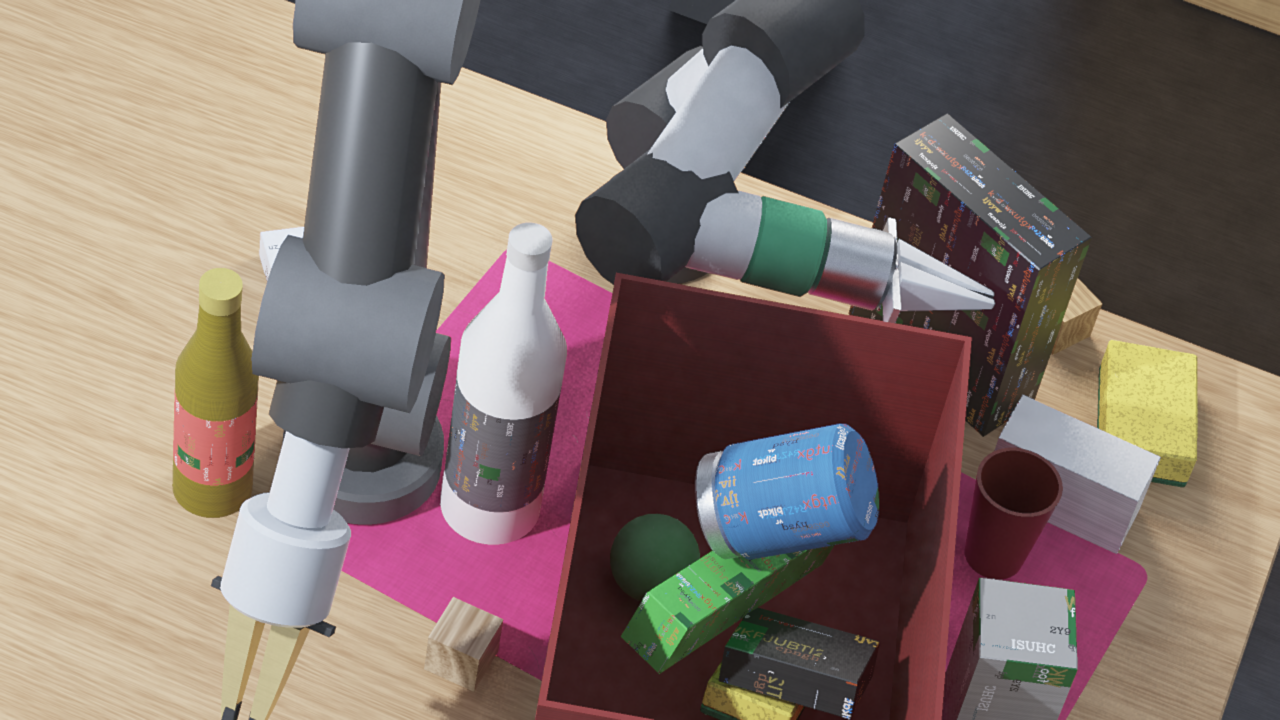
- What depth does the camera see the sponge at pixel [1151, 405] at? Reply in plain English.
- 2.51 m or so.
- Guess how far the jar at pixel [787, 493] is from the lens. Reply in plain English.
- The jar at pixel [787, 493] sits about 2.15 m away.
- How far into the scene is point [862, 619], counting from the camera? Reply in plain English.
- Maybe 2.38 m.
